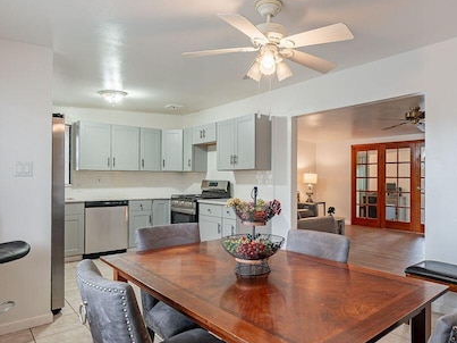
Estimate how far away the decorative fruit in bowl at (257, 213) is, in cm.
178.6
